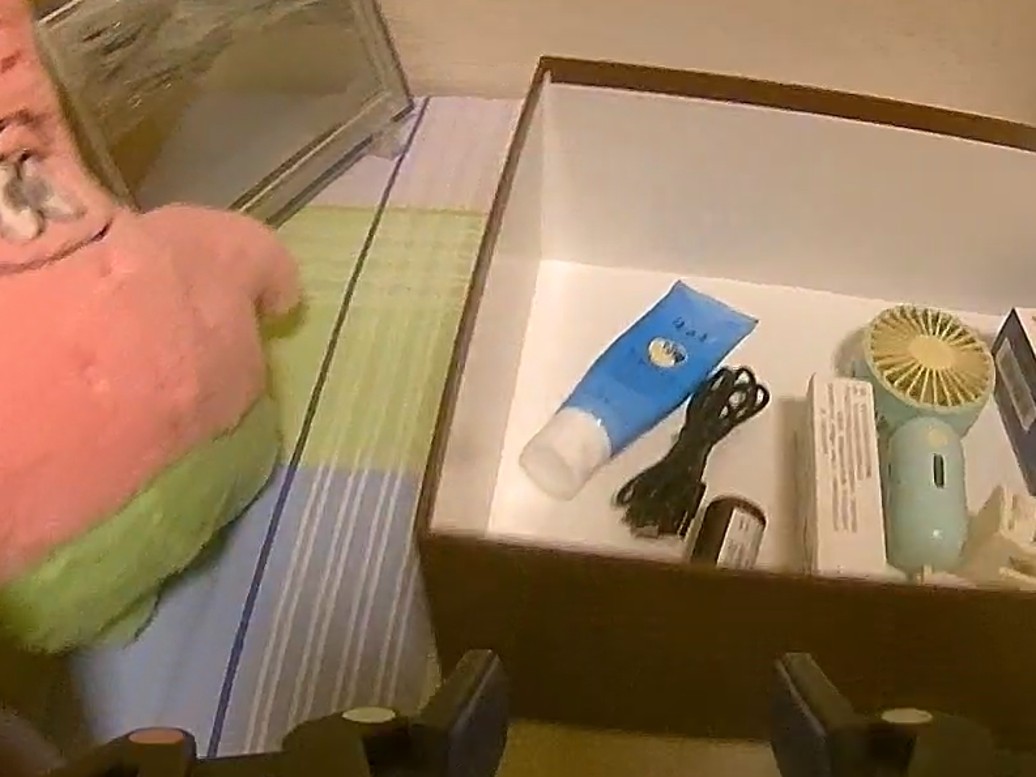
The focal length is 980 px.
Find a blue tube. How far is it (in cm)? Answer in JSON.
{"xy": [690, 329], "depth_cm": 45.1}
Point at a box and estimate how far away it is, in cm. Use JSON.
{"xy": [798, 206], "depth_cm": 44.1}
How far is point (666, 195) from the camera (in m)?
0.442
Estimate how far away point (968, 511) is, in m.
0.373
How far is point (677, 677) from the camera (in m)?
0.288
